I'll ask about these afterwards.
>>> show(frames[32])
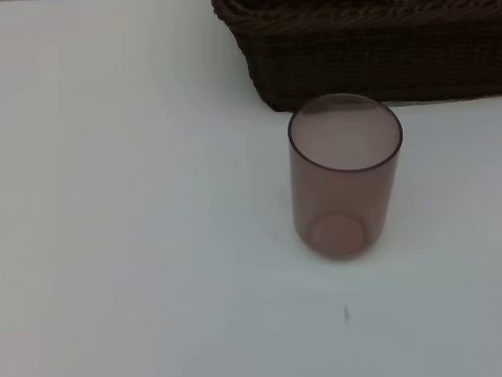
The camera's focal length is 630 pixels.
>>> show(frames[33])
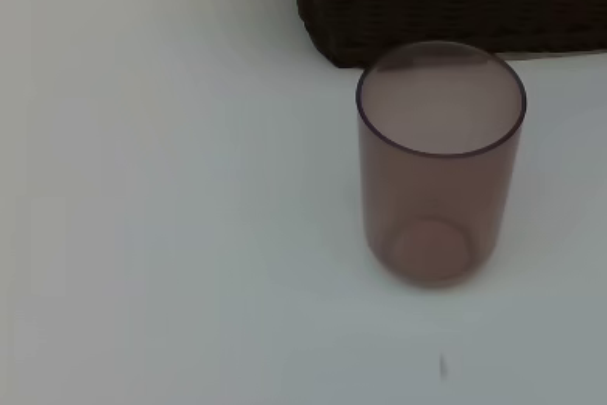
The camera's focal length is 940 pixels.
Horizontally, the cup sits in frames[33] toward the right.
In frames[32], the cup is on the right.
